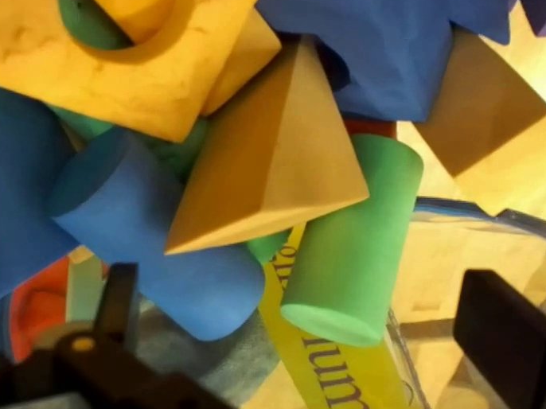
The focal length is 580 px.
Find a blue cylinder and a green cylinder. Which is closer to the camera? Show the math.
Blue cylinder: at (116, 192), depth ≈ 17.9 cm
Green cylinder: at (336, 301), depth ≈ 20.4 cm
Comparison: 17.9 < 20.4
Closer: blue cylinder
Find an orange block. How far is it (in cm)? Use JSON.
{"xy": [275, 177], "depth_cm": 16.8}
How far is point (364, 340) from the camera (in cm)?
21.8
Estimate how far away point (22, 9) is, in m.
0.158
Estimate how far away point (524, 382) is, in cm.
12.9
